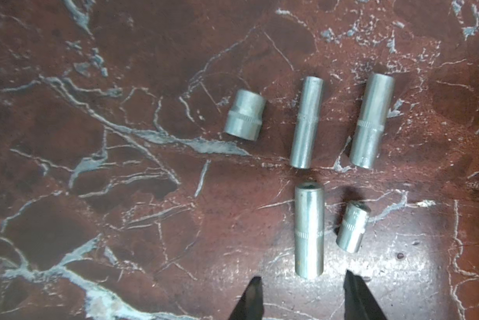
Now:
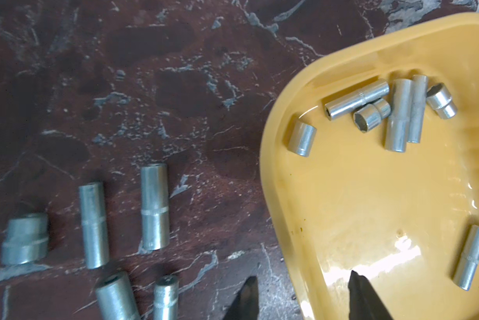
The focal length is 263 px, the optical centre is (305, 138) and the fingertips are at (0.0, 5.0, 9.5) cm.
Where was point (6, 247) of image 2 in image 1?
[233, 115]
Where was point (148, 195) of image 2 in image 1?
[373, 105]
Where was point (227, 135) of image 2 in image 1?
[455, 68]
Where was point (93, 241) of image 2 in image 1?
[303, 138]
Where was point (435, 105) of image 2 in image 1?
out of view
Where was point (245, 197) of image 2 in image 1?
[454, 144]
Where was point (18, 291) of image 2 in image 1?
[215, 168]
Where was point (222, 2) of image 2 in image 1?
out of view
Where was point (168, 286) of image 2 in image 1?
[362, 211]
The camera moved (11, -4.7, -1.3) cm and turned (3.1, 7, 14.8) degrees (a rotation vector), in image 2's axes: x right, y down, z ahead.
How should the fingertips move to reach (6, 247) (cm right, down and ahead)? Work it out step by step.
Match in image 1: (233, 115)
Lens distortion: small
Corrected for the turn = (233, 115) rotated by (-3.1, -7, -14.8) degrees = (196, 153)
Shift in x = 196 - 6 = 190 px
Pixels from centre = 196 - 305 = -109 px
Depth = (focal length · move right - pixels from centre · move ahead) / shift = (263 · 11 - (-109) · (-1.3)) / 190 = (2893 - 141.7) / 190 = 2751.3 / 190 = 14.5 cm
Right of the camera ≈ -16.6 cm
Down from the camera ≈ 5.6 cm
From the fingertips = (right, down, depth) - fingertips = (-16.6, 5.6, 14.5) - (0.0, 5.0, 9.5) = (-16.6, 0.6, 5.0) cm
If I closed now, would that point be between the fingertips? no
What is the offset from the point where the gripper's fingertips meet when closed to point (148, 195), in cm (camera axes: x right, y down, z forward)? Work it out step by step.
Match in image 1: (373, 105)
Lens distortion: small
Corrected for the turn = (373, 105) rotated by (-3.1, -7, -14.8) degrees = (331, 108)
Shift in x = 331 - 148 = 183 px
Pixels from centre = 331 - 305 = 26 px
Depth = (focal length · move right - pixels from centre · move ahead) / shift = (263 · 11 - 26 · (-1.3)) / 183 = (2893 - (-33.8)) / 183 = 2926.8 / 183 = 16.0 cm
Right of the camera ≈ -9.6 cm
Down from the camera ≈ 3.2 cm
From the fingertips = (right, down, depth) - fingertips = (-9.6, 3.2, 16.0) - (0.0, 5.0, 9.5) = (-9.6, -1.8, 6.5) cm
If I closed now, would that point be between the fingertips? no
